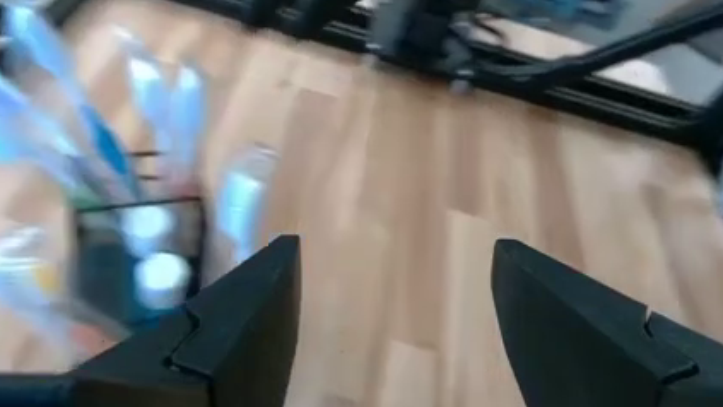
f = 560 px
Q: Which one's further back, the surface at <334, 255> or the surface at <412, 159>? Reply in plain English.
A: I'd go with the surface at <412, 159>.
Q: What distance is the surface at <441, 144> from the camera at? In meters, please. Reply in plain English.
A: Depth: 0.566 m.
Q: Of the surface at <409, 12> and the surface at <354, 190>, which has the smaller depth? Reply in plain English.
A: Going with the surface at <354, 190>.
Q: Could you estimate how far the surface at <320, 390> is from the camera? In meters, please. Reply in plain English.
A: 0.372 m or so.
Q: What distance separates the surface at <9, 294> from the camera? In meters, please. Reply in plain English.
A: The surface at <9, 294> sits about 0.181 m away.
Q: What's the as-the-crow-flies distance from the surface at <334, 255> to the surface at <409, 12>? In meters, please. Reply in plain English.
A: The distance is about 0.309 m.
